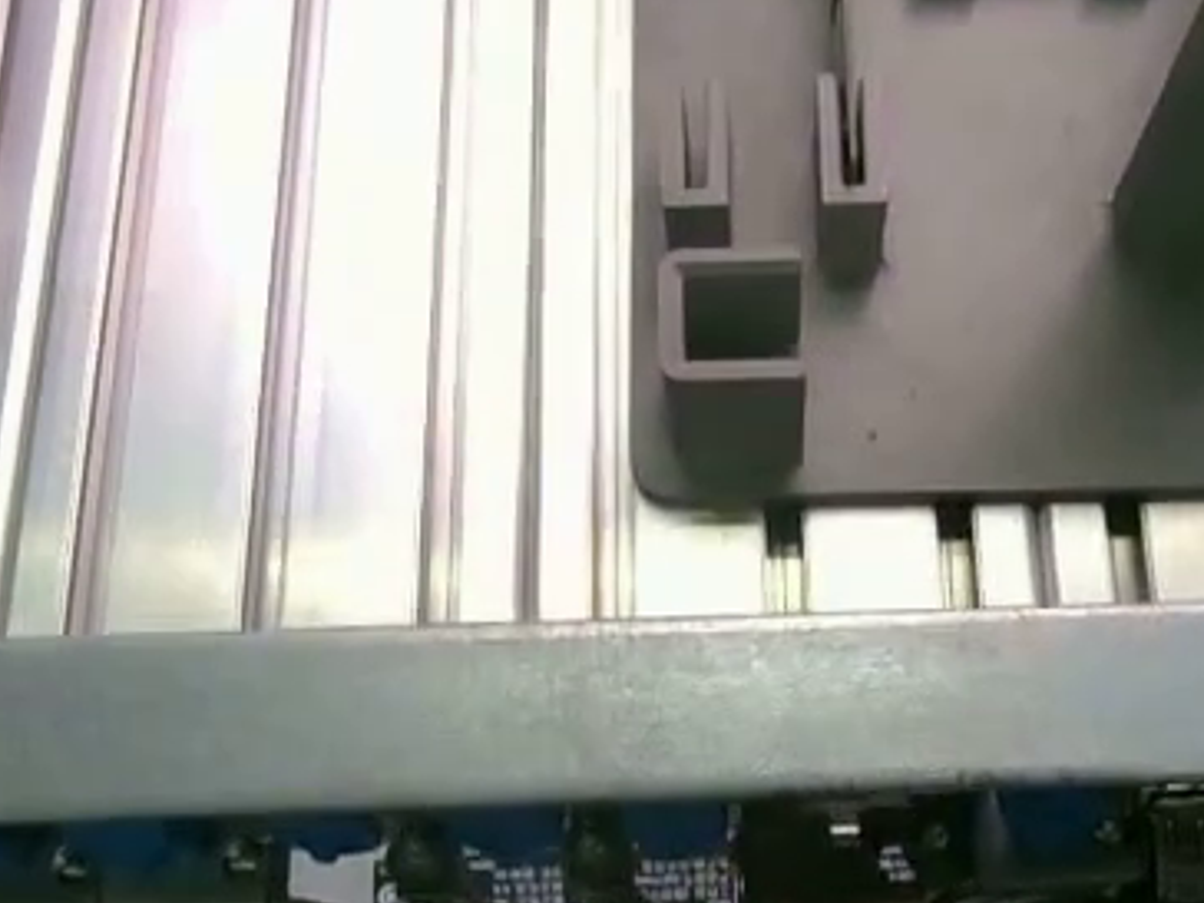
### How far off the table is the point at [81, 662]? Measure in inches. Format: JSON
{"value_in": 6.7}

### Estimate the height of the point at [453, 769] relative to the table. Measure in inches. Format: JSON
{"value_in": 6.7}

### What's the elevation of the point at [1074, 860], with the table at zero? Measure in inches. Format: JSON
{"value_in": 5.1}

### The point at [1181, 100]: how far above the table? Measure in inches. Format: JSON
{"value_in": 2.3}

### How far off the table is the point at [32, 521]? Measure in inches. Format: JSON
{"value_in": 0.0}

